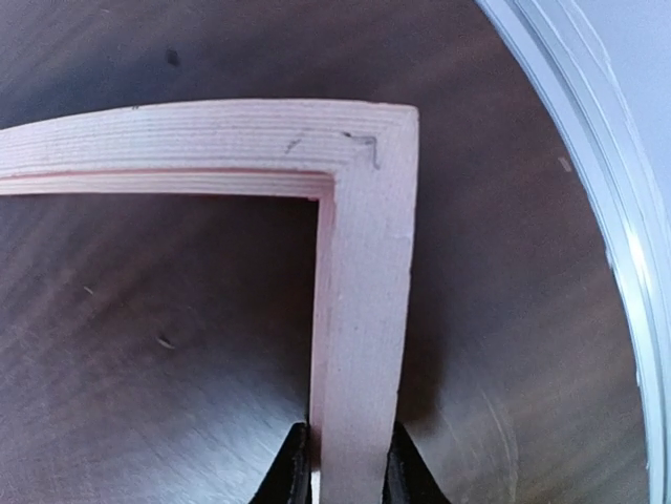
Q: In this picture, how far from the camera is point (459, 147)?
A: Roughly 93mm.
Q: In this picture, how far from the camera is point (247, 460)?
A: Roughly 103mm.
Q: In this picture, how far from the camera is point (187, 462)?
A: Roughly 105mm.
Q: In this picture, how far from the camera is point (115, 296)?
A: Roughly 100mm.
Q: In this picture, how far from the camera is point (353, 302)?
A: Roughly 70mm.
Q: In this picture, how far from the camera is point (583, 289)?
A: Roughly 96mm.
